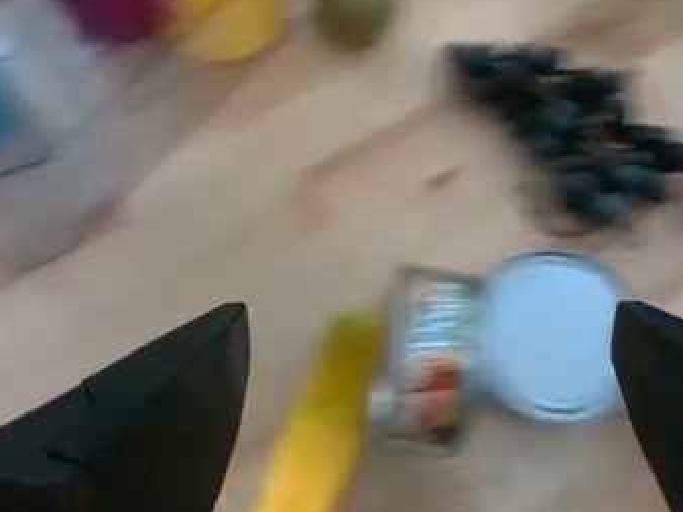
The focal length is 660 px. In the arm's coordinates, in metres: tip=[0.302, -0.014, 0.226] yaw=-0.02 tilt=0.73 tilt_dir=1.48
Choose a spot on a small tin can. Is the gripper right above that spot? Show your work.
Small tin can: at (431, 378)
Where the gripper would land: (374, 423)
Gap right in the picture: about 0.020 m
Gap up in the picture: about 0.012 m
Picture right, in the arm's axes = (cos(yaw), sin(yaw)) = (cos(-0.02), sin(-0.02)) = (1.000, -0.020)
Picture up, in the arm's axes = (-sin(yaw), cos(yaw)) = (0.020, 1.000)
Move = gap right * picture right + gap up * picture up = 0.020 * (1.000, -0.020) + 0.012 * (0.020, 1.000) = (0.020, 0.012) m
Goal = tip + move = (0.302, -0.014) + (0.020, 0.012) = (0.322, -0.002) m
Distance to move = sqrt(0.020^2 + 0.012^2) = 0.023 m
Lined up (within 0.02 m)? 0.023 >= 0.02, so no
